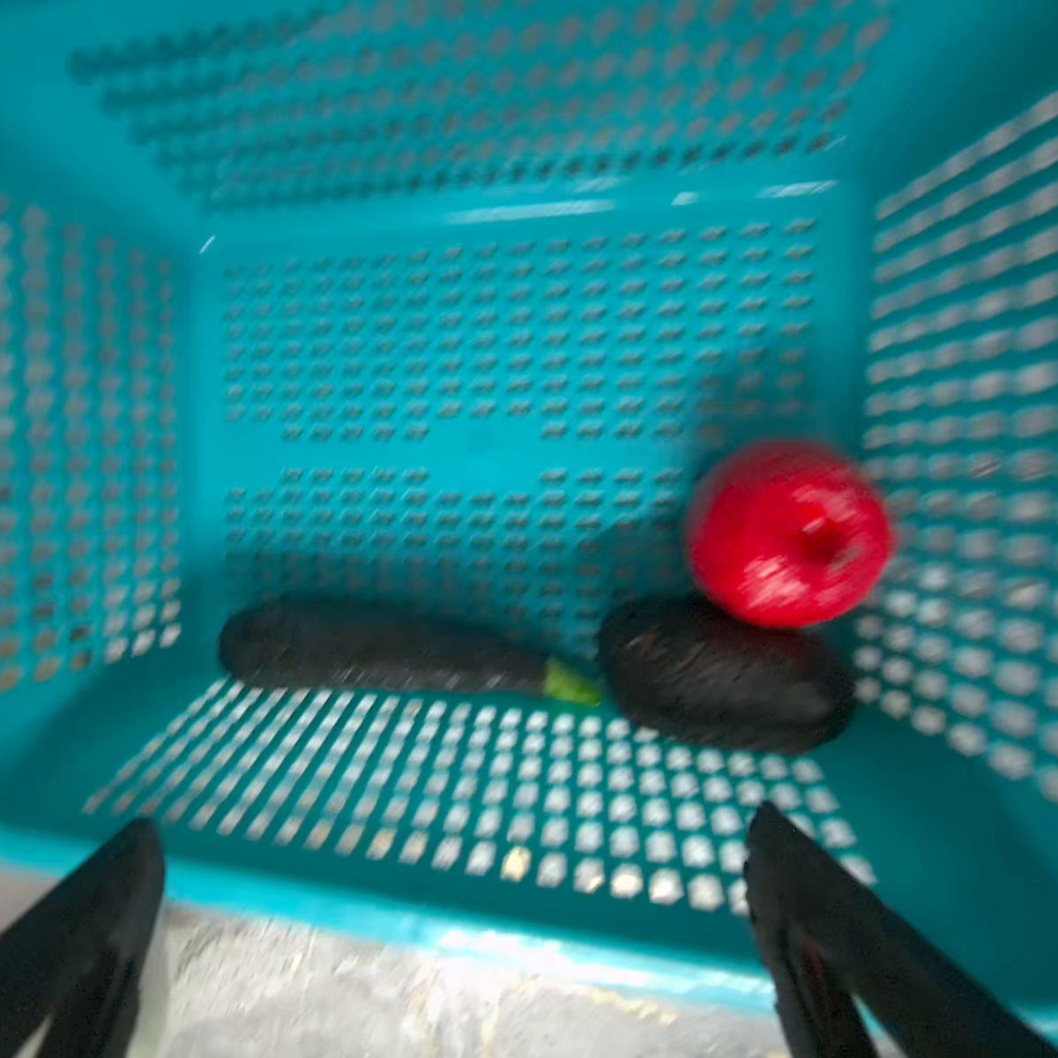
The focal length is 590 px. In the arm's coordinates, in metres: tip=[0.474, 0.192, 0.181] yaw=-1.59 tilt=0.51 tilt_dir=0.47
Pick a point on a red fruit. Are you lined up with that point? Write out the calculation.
Red fruit: at (790, 538)
Where the gripper would land: (547, 628)
Gap right in the picture ≈ 0.081 m
Gap up in the picture ≈ 0.042 m
Picture right, in the arm's axes = (cos(yaw), sin(yaw)) = (cos(-1.59), sin(-1.59)) = (-0.019, -1.000)
Picture up, in the arm's axes = (-sin(yaw), cos(yaw)) = (1.000, -0.019)
Move = gap right * picture right + gap up * picture up = 0.081 * (-0.019, -1.000) + 0.042 * (1.000, -0.019) = (0.040, -0.082) m
Target = tip + move = (0.474, 0.192) + (0.040, -0.082) = (0.514, 0.110) m
Distance to move = sqrt(0.040^2 + (-0.082)^2) = 0.091 m
Lined up (within 0.02 m)? 0.091 >= 0.02, so no
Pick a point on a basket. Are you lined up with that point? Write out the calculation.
Basket: at (361, 288)
Where the gripper would land: (547, 628)
Gap right in the picture ≈ -0.084 m
Gap up in the picture ≈ 0.141 m
Picture right, in the arm's axes = (cos(yaw), sin(yaw)) = (cos(-1.59), sin(-1.59)) = (-0.019, -1.000)
Picture up, in the arm's axes = (-sin(yaw), cos(yaw)) = (1.000, -0.019)
Move = gap right * picture right + gap up * picture up = -0.084 * (-0.019, -1.000) + 0.141 * (1.000, -0.019) = (0.143, 0.081) m
Target = tip + move = (0.474, 0.192) + (0.143, 0.081) = (0.617, 0.273) m
Distance to move = sqrt(0.143^2 + 0.081^2) = 0.164 m
Lined up (within 0.02 m)? 0.164 >= 0.02, so no
